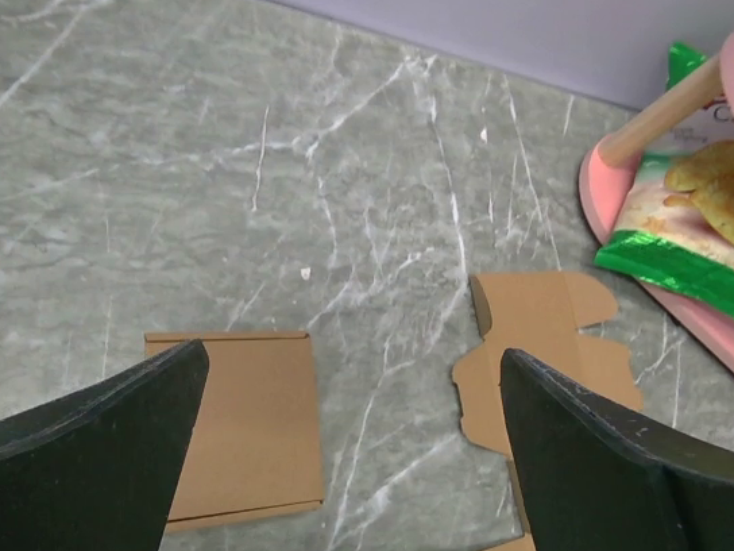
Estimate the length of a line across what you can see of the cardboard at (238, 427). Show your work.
True span ≈ 11.1 cm
Endpoints: (227, 332), (249, 519)
Span in pixels = sqrt((249 - 227)^2 + (519 - 332)^2) = 188 px
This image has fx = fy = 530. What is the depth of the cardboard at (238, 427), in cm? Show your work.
Distance = focal length * true span / span in pixels = 530 * 11.1 / 188 = 31.3 cm
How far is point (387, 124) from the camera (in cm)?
50.8
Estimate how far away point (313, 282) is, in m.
0.43
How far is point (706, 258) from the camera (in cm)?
47.2
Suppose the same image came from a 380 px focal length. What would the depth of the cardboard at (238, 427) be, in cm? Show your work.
Distance = focal length * true span / span in pixels = 380 * 11.1 / 188 = 22.4 cm
